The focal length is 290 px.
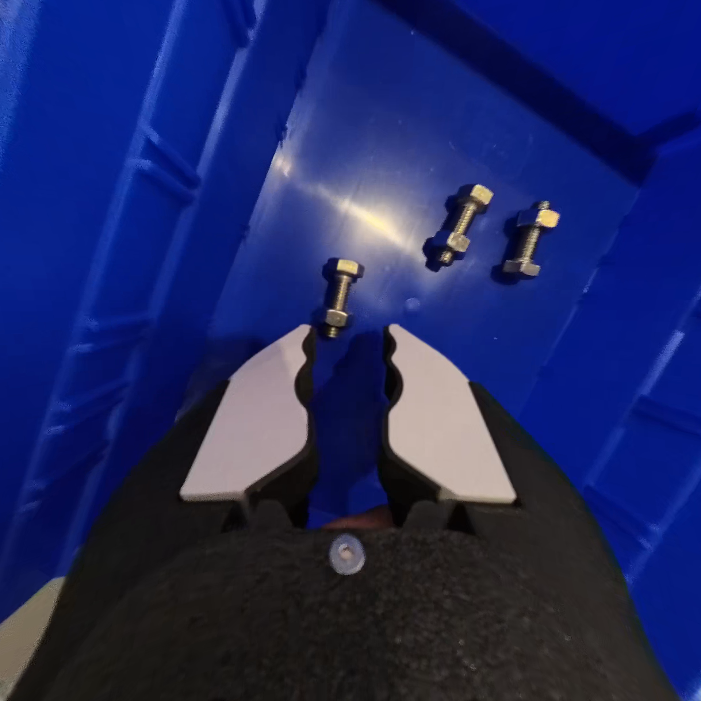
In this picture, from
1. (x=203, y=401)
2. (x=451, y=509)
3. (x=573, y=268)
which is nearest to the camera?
(x=451, y=509)

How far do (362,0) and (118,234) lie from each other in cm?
15.0

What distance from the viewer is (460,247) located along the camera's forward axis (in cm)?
13.8

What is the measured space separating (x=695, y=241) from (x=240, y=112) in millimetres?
196

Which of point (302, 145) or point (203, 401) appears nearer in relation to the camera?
point (203, 401)

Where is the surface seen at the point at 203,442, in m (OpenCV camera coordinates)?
(-0.036, 0.023, 0.073)

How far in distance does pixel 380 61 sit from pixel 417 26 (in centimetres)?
2.2

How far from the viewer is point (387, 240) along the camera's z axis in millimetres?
150

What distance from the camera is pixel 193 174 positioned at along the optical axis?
85mm

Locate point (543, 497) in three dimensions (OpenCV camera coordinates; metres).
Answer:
(0.041, 0.031, 0.062)

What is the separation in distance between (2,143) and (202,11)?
5.4 centimetres

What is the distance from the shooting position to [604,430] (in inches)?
5.41

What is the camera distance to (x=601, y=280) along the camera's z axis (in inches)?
6.44

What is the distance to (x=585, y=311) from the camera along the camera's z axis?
0.544 ft

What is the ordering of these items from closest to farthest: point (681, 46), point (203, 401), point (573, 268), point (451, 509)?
1. point (451, 509)
2. point (203, 401)
3. point (681, 46)
4. point (573, 268)

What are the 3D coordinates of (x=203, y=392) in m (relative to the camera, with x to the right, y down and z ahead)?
(-0.076, 0.022, 0.152)

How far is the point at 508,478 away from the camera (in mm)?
65

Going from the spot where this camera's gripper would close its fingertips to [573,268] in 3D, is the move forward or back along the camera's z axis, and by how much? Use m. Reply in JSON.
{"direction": "forward", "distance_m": 0.023}

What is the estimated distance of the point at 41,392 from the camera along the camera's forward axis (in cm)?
6.8

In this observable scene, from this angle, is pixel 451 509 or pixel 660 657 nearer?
pixel 451 509

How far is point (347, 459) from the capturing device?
0.565ft

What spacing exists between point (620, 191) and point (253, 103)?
0.191 meters

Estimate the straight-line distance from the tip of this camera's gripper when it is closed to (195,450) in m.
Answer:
0.088

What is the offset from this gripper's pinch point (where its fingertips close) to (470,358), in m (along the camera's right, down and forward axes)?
(0.069, 0.014, 0.025)

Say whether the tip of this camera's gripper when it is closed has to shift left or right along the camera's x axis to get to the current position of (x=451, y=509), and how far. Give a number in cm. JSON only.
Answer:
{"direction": "right", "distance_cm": 2.2}

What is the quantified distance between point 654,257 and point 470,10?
144mm
